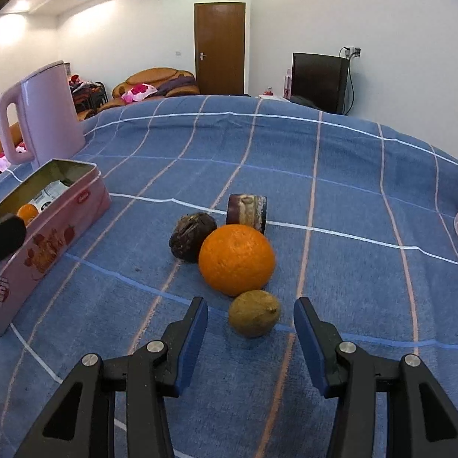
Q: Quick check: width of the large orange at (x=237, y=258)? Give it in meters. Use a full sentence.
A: Width-wise, the large orange at (x=237, y=258) comes in at 0.046 m.
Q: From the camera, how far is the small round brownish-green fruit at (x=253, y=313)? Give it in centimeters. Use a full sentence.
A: The distance between the lens and the small round brownish-green fruit at (x=253, y=313) is 11.4 cm.
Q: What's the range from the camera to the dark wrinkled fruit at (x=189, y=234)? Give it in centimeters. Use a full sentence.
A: Looking through the camera, the dark wrinkled fruit at (x=189, y=234) is about 14.6 cm away.
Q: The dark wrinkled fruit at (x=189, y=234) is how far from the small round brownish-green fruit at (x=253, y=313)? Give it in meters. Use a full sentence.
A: The Euclidean distance from the small round brownish-green fruit at (x=253, y=313) to the dark wrinkled fruit at (x=189, y=234) measures 0.067 m.
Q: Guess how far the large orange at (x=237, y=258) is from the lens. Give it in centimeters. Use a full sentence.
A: The z-distance from the camera to the large orange at (x=237, y=258) is 12.8 cm.
